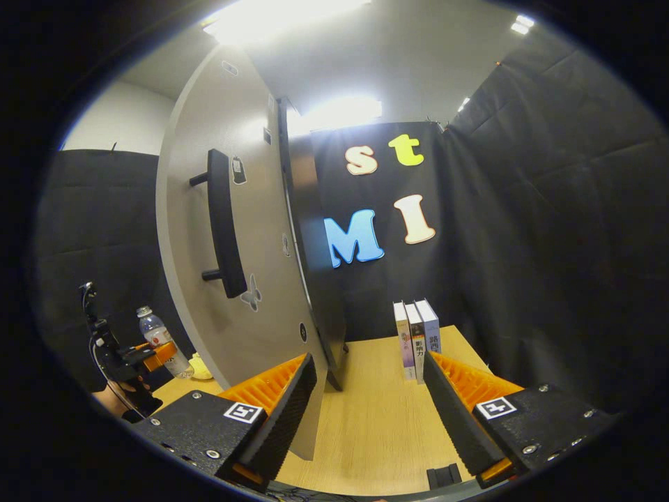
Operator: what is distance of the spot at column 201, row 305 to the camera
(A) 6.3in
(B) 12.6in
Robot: (A) 6.3in
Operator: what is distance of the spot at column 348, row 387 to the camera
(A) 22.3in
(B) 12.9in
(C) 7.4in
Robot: (A) 22.3in
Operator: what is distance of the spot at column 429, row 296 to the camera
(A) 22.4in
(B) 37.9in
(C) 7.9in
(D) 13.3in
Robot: (B) 37.9in
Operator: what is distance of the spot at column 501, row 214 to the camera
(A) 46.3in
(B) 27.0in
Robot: (B) 27.0in
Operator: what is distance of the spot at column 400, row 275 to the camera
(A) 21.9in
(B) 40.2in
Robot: (B) 40.2in
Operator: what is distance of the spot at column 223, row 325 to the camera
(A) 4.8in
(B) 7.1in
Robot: (B) 7.1in
